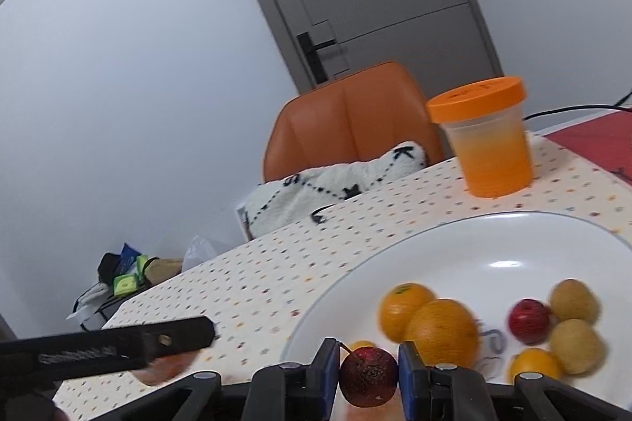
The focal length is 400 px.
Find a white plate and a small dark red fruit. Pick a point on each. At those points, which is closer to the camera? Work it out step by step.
White plate: at (485, 261), depth ≈ 26.3 cm
Small dark red fruit: at (367, 378), depth ≈ 12.3 cm
Compare the depths: 12.3 < 26.3
Closer: small dark red fruit
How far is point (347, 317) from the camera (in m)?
0.259
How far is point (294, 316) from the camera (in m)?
0.334
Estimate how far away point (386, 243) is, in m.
0.385
